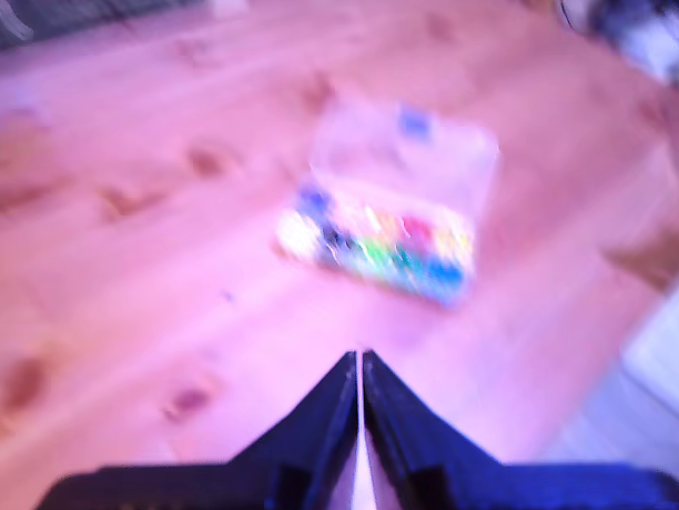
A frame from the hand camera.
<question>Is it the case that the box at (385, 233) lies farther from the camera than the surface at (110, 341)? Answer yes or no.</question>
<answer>yes</answer>
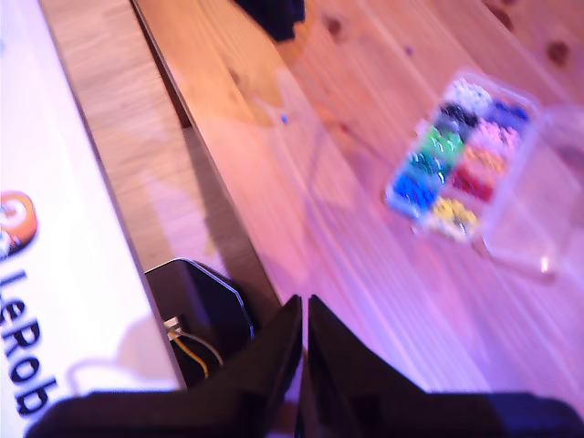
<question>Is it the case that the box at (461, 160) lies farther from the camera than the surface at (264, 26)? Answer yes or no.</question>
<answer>yes</answer>
